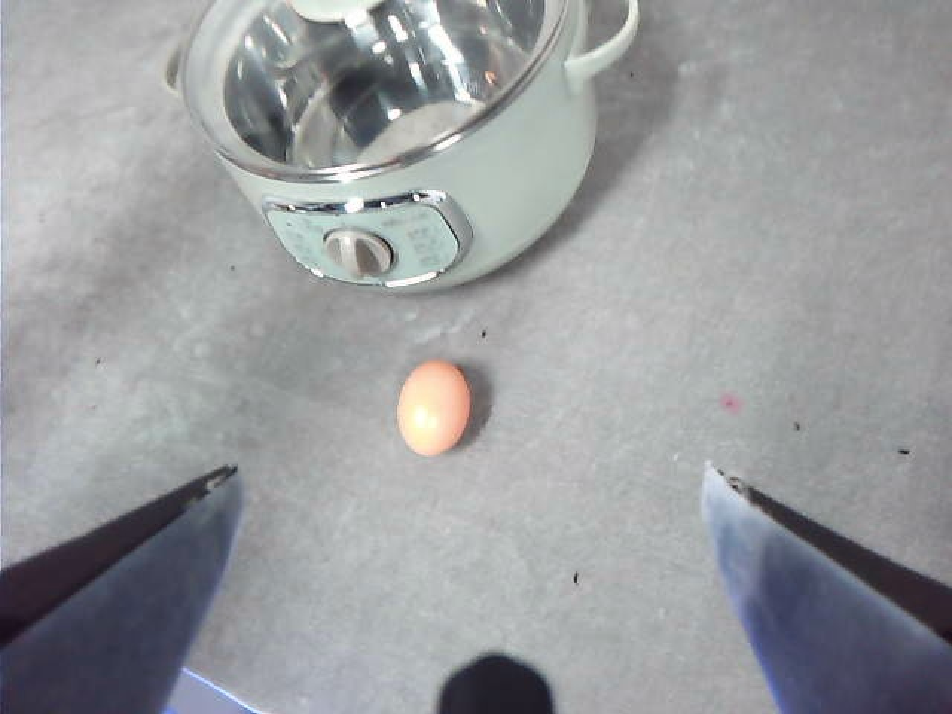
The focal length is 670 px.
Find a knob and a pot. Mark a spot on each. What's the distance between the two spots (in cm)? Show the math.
Knob: pixel (354, 249), depth ≈ 37.5 cm
Pot: pixel (427, 177), depth ≈ 35.2 cm
Gap across the image ≈ 5.5 cm
Depth gap = 37.5 - 35.2 = 2.3 cm
Distance = √(gap across the image² + depth gap²) = √(5.5² + 2.3²) = 6.0 cm
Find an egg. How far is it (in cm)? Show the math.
Pixel: (435, 394)
Edge pixels: (433, 360), (433, 454)
Apparent size = 454 - 360 = 94 px
Actual size ≈ 5.7 cm
Depth = focal length × actual size / apparent size = 670 × 5.7 / 94 = 40.6 cm
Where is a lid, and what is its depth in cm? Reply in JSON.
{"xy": [299, 97], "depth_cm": 46.5}
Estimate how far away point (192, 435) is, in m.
0.461
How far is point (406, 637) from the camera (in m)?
0.373
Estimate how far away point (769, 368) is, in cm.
39.1
